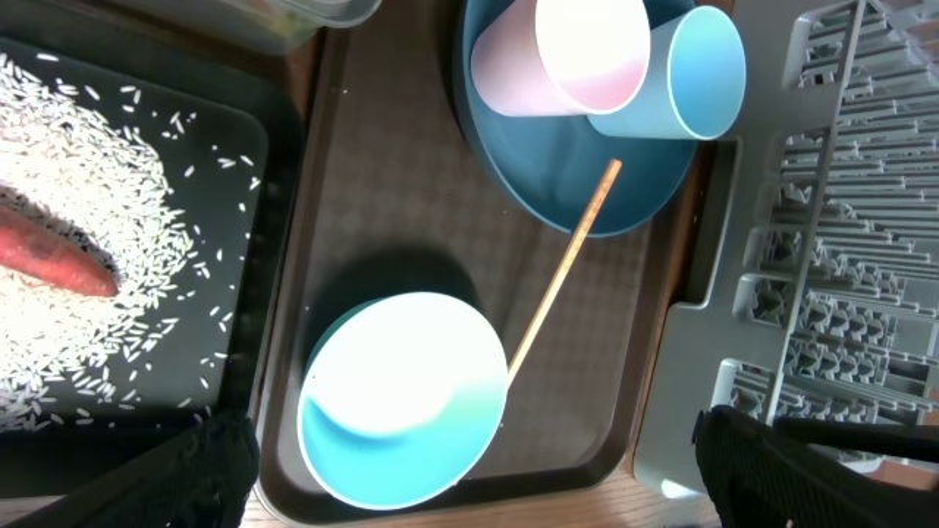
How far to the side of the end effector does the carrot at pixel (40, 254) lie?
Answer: 17.3 centimetres left or so.
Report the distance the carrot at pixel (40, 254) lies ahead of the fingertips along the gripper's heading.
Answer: 10.1 centimetres along the approach axis.
